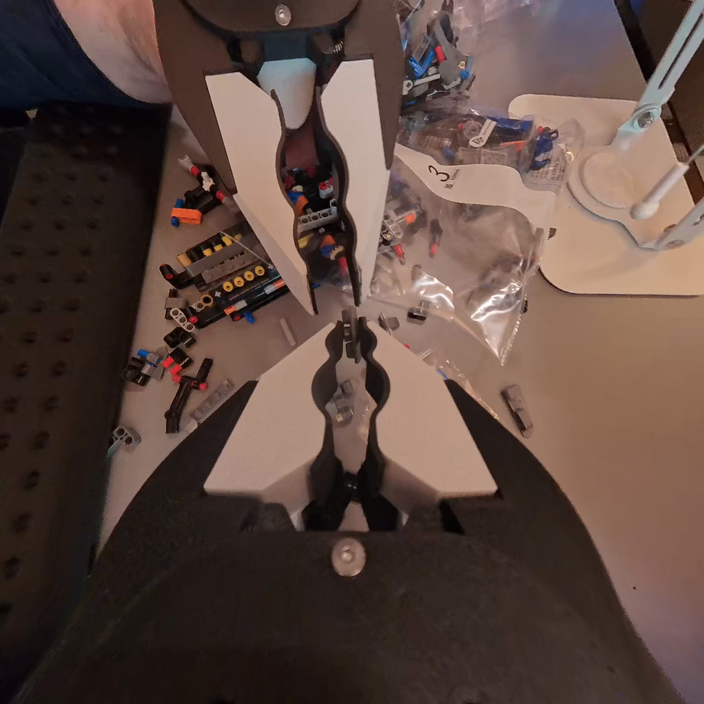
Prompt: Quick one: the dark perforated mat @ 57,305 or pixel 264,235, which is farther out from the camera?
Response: the dark perforated mat @ 57,305

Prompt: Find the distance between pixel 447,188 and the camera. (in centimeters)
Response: approximately 24.3 cm

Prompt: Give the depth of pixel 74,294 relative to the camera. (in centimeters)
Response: approximately 20.0 cm

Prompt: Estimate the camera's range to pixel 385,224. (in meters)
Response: approximately 0.227 m

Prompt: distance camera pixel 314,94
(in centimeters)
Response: approximately 14.2 cm

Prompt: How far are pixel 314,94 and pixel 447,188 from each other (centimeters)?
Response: approximately 14.0 cm

